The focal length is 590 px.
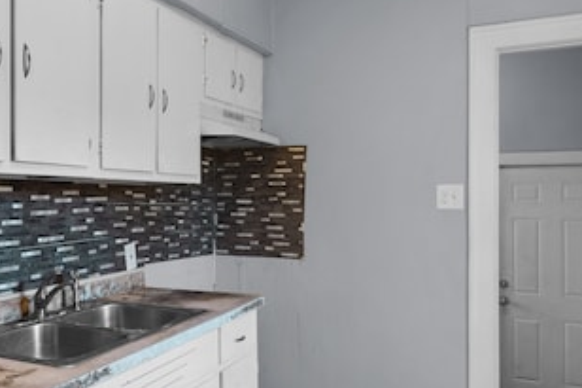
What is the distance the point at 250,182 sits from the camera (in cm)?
369

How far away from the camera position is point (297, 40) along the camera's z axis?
3654 mm

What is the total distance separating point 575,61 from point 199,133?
3249mm

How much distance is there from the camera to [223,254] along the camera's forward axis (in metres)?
3.73

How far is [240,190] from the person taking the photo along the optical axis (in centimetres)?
370

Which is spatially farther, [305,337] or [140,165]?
[305,337]

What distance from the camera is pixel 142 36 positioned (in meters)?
2.37

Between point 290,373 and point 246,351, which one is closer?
point 246,351

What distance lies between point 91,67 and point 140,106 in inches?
12.9

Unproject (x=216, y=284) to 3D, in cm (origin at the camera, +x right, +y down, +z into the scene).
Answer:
(-49, 58, 371)

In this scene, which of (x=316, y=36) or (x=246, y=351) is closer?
(x=246, y=351)

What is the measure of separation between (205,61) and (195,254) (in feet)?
3.85

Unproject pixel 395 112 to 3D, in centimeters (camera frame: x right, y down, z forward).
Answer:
(56, -45, 344)

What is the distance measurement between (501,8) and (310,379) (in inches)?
90.2

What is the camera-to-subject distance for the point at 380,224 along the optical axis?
3.44 m

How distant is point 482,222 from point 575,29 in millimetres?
1033

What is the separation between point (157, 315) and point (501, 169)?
335 centimetres

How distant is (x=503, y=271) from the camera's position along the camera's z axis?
486 centimetres

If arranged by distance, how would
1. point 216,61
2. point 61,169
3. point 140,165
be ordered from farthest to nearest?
1. point 216,61
2. point 140,165
3. point 61,169

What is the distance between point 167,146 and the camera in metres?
2.53

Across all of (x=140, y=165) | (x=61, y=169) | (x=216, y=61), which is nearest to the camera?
(x=61, y=169)

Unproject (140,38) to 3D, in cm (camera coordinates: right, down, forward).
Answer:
(-62, -63, 236)

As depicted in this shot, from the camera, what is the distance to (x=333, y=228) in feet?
11.6
